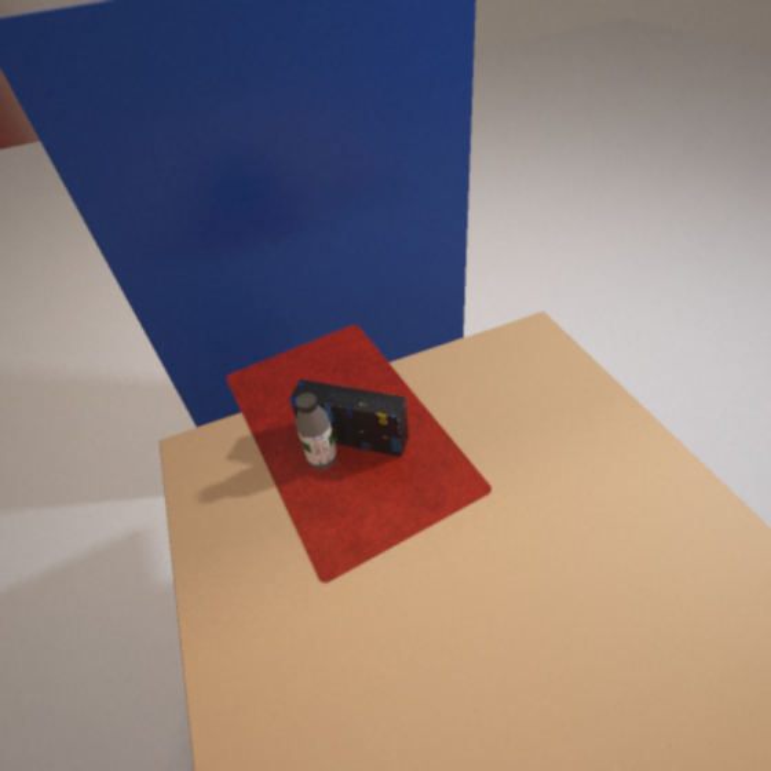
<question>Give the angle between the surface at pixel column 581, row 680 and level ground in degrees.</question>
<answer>0°.</answer>
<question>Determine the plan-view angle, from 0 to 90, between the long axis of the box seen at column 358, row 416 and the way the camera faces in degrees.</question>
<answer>68°.</answer>
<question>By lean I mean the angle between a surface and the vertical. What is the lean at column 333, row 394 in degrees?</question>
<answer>90°.</answer>
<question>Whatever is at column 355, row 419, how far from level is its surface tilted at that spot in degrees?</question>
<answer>90°.</answer>
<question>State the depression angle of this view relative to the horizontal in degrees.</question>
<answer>46°.</answer>
